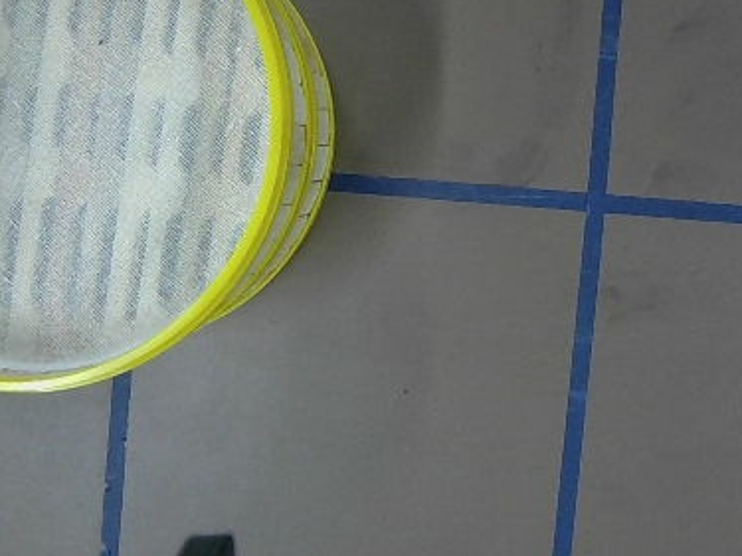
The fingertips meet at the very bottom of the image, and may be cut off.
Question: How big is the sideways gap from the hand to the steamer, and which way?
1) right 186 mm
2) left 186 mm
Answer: 2

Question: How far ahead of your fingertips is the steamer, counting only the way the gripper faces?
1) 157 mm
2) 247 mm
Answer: 2

